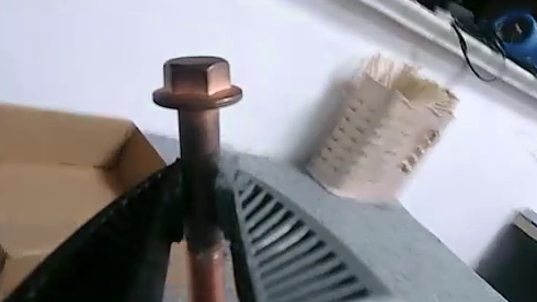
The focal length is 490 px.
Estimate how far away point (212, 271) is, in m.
0.121
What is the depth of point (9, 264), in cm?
23.7
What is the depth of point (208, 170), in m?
0.116
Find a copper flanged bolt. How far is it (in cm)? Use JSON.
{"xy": [197, 88], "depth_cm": 11.4}
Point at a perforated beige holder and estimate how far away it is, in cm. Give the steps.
Pixel: (395, 115)
Opposite edges: (342, 194), (419, 76)
Apparent span = √((419 - 342)² + (194 - 76)²) = 141 px
True span ≈ 19.5 cm
Distance from the camera = focal length × true span / apparent span = 490 × 19.5 / 141 = 67.8 cm
